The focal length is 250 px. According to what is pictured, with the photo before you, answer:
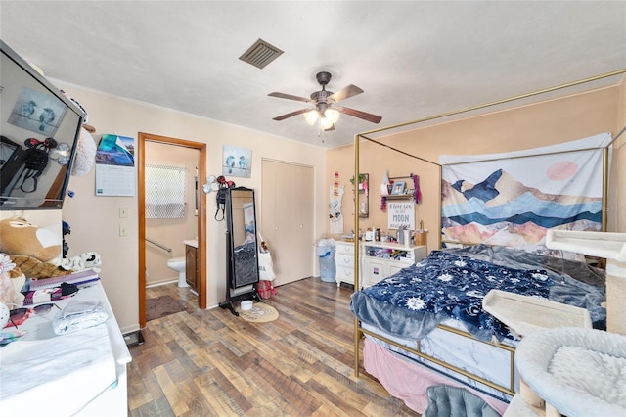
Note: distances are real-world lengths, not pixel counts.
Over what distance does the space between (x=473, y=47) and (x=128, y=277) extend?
11.9ft

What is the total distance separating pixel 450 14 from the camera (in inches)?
55.9

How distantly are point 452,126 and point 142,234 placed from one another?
3890 millimetres

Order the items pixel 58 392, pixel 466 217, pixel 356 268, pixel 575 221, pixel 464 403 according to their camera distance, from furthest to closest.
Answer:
pixel 466 217, pixel 575 221, pixel 356 268, pixel 464 403, pixel 58 392

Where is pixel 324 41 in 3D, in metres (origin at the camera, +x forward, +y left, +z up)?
(1.64, -0.07, 1.11)

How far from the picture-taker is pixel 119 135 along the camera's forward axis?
97.3 inches

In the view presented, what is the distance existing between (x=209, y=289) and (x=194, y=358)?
3.55ft

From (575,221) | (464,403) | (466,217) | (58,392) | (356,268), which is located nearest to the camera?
(58,392)

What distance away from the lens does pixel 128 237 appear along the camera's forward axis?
2557 mm

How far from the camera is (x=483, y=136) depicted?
2959 millimetres

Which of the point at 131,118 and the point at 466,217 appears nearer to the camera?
the point at 131,118

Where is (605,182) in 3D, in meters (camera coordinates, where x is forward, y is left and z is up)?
(2.24, -2.65, 0.23)

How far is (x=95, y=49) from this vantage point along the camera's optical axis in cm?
173

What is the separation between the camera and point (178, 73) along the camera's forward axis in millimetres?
2047

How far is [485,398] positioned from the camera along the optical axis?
1323 millimetres

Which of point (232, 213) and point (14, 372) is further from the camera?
point (232, 213)

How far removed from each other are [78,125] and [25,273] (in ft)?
3.00

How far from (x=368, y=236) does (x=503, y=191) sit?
1.72 m

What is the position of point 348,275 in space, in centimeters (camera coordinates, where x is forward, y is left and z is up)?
(384, -55, -104)

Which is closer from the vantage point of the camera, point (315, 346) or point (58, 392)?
point (58, 392)

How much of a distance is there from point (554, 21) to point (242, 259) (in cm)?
340

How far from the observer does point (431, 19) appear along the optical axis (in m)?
1.46

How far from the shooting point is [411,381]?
1567 millimetres
